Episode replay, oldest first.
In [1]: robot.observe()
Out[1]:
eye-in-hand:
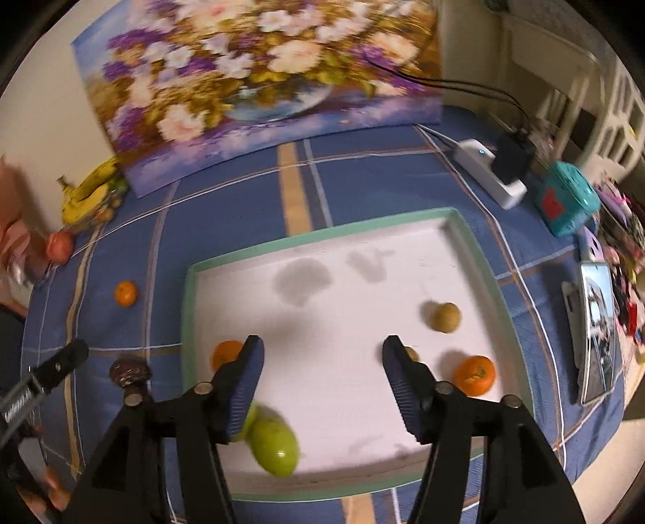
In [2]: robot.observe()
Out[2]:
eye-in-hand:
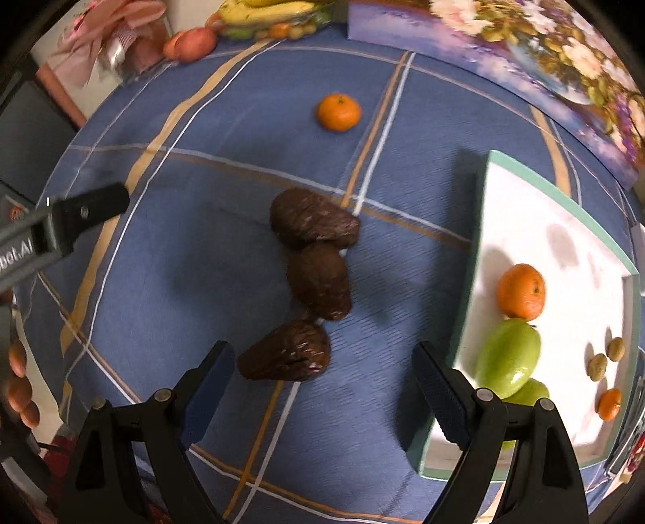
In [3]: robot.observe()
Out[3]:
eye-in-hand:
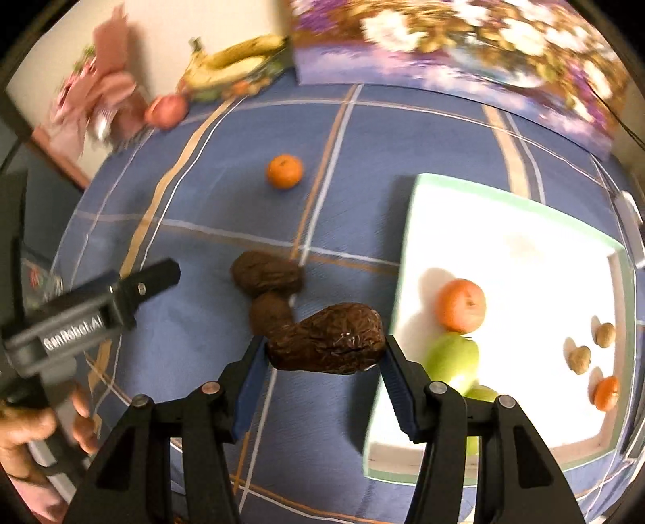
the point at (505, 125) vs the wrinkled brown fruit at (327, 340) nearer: The wrinkled brown fruit at (327, 340)
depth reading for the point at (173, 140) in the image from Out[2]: 20 centimeters
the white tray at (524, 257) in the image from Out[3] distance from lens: 17 centimeters
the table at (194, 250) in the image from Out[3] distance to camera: 23 centimeters
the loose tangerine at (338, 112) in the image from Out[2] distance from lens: 16 centimeters
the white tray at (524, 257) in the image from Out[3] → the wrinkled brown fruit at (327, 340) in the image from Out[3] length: 20 centimeters
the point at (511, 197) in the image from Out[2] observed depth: 16 centimeters
